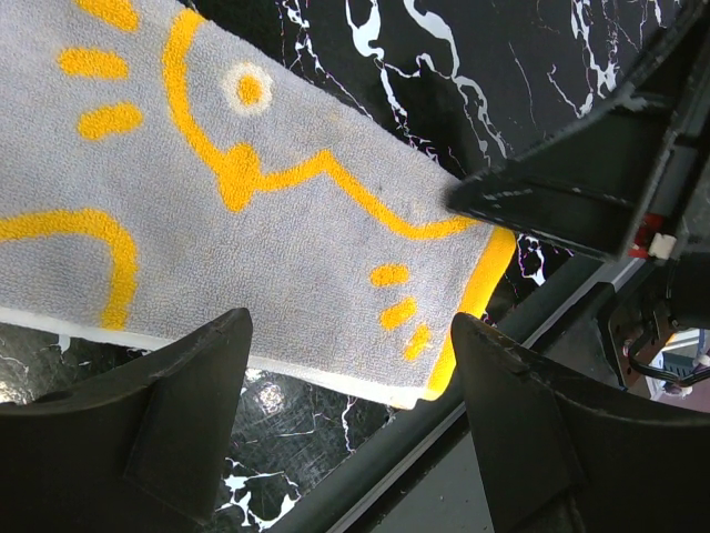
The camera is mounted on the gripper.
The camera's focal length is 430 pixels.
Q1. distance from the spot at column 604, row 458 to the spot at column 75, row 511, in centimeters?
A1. 7.7

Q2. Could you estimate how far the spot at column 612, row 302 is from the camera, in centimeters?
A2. 32.6

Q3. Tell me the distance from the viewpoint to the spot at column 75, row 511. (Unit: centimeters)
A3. 6.2

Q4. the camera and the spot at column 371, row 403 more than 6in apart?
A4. Yes.

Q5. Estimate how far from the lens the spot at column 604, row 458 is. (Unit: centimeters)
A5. 6.2

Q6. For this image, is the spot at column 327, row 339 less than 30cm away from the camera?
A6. Yes.

